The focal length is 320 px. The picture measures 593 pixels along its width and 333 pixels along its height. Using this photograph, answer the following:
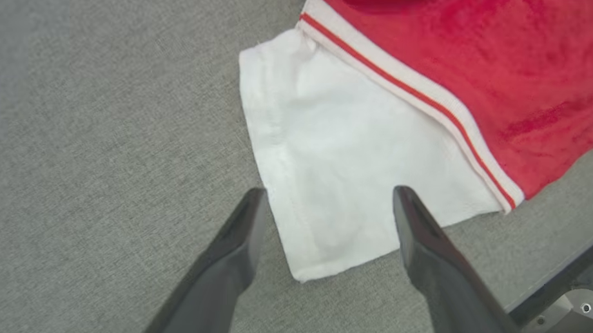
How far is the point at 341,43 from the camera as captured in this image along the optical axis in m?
0.171

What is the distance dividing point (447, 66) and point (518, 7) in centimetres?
5.6

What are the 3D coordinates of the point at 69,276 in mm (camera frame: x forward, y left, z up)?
(173, 123, -60)

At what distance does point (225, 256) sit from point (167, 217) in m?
0.112

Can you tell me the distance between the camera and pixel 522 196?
16.8 centimetres

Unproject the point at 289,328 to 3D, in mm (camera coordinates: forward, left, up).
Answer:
(175, 4, -92)

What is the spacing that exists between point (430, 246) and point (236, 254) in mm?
49

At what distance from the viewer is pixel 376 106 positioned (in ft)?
0.576

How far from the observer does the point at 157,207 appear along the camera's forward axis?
0.573 ft

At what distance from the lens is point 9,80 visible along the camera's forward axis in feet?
0.600

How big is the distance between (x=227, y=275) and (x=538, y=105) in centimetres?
19.1

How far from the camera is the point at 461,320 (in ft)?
0.198

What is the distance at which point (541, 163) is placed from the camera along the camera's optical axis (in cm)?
16.9

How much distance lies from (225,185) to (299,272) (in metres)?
0.063

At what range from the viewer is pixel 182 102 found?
0.586 ft

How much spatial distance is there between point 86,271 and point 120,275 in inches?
0.72

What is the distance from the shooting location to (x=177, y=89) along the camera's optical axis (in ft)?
0.588

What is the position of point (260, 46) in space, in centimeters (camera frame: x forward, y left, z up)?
(16.4, 1.8, 6.2)
